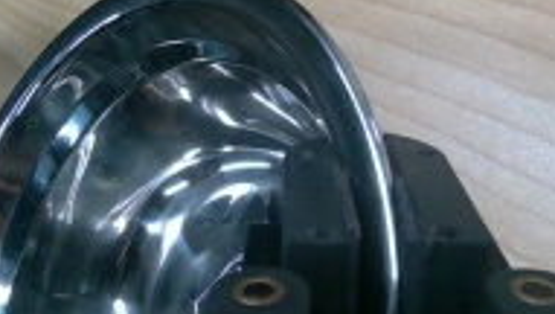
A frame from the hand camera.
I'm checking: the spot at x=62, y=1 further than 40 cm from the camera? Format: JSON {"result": false}
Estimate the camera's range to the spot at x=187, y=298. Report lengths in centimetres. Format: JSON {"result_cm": 15.8}
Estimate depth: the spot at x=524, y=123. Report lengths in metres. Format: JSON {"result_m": 0.147}
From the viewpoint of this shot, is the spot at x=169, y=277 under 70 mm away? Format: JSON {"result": false}
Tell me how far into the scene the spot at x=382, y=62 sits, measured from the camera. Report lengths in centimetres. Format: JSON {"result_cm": 17.6}
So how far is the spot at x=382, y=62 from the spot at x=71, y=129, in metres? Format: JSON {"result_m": 0.085}
